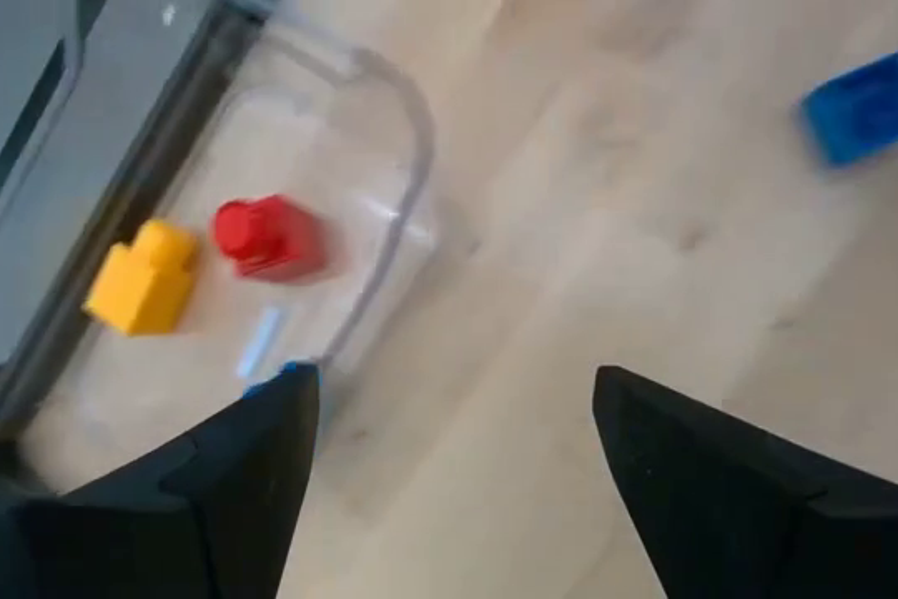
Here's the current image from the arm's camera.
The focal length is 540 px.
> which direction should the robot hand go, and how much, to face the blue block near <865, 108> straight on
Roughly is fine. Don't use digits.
seventeen centimetres right, six centimetres up
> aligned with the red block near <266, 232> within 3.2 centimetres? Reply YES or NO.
NO
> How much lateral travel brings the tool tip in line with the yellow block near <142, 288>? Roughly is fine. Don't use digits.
fourteen centimetres left
